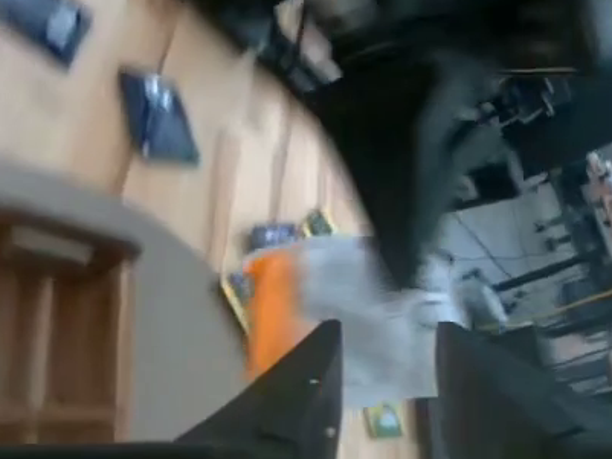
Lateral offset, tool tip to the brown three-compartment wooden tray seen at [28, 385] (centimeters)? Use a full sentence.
The lateral shift required before the jaws line up with the brown three-compartment wooden tray seen at [28, 385] is 17 centimeters left.
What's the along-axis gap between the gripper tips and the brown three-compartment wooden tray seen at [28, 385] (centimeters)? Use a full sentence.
Looking down the gripper's axis, the fingertips are behind the brown three-compartment wooden tray seen at [28, 385] by 10 centimeters.
